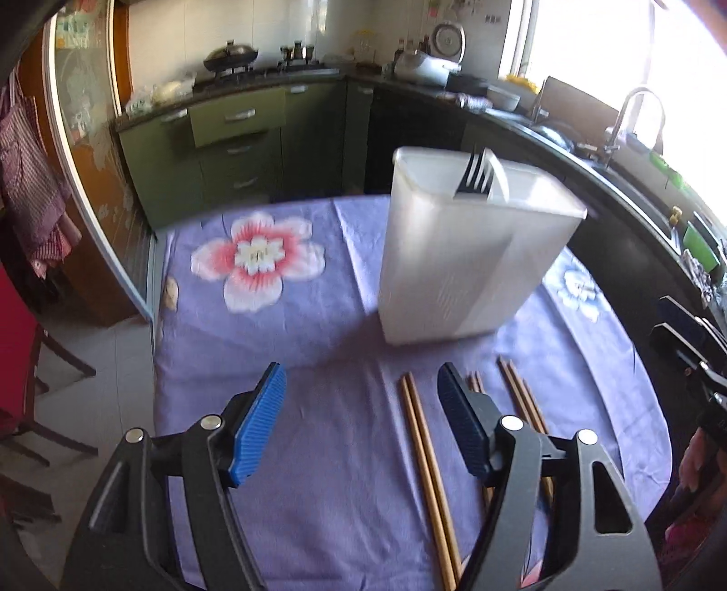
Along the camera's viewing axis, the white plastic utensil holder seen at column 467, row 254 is 16.4 cm out.
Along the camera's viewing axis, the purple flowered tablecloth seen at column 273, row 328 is 25.5 cm out.
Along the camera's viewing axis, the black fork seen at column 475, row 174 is 16.4 cm out.
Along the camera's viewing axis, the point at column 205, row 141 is 102.4 cm out.
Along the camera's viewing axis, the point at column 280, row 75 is 108.7 cm out.
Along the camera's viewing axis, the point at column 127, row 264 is 88.5 cm out.
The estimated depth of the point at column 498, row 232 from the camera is 14.9 cm.
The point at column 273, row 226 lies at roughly 35.1 cm from the camera.
